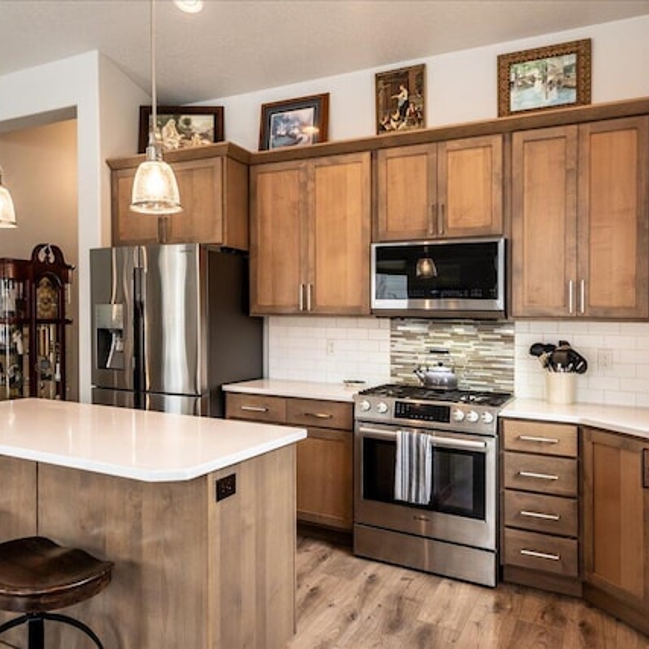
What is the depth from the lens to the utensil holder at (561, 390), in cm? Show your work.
Edges: (561, 372), (561, 404)
True size parallel to the image plane ≈ 17.7 cm
Size in pixels = 404 − 372 = 32 px
Focal length ≈ 610 px
Distance from the camera = focal length × true size / size in pixels = 610 × 17.7 / 32 = 337.4 cm
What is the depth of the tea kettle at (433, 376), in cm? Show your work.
Edges: (414, 374), (456, 374)
True size parallel to the image plane ≈ 25.7 cm
Size in pixels = 456 − 414 = 42 px
Distance from the camera = focal length × true size / size in pixels = 610 × 25.7 / 42 = 373.3 cm
